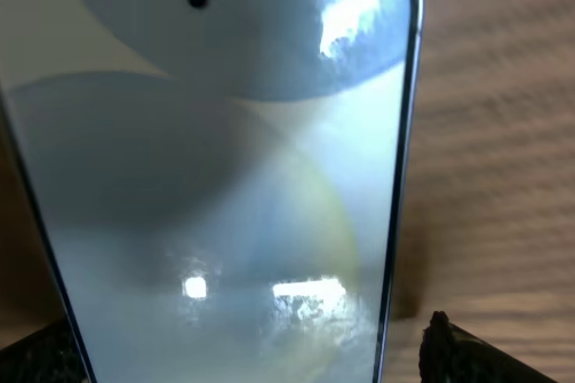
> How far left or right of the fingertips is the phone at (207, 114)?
The side-to-side move that centers the gripper on the phone at (207, 114) is 0.3 in left.
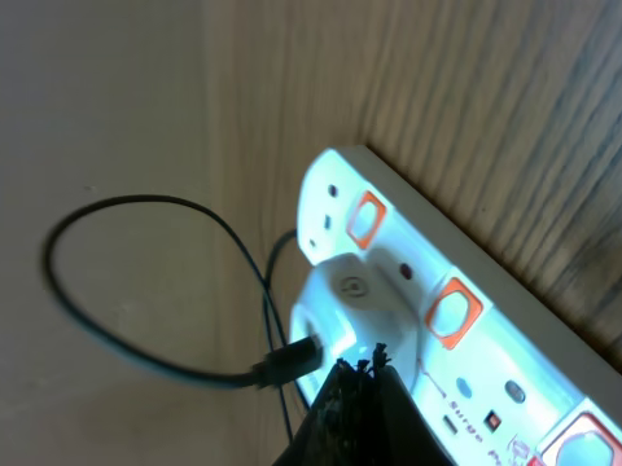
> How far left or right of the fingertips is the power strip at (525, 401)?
The side-to-side move that centers the gripper on the power strip at (525, 401) is 1.8 in right.
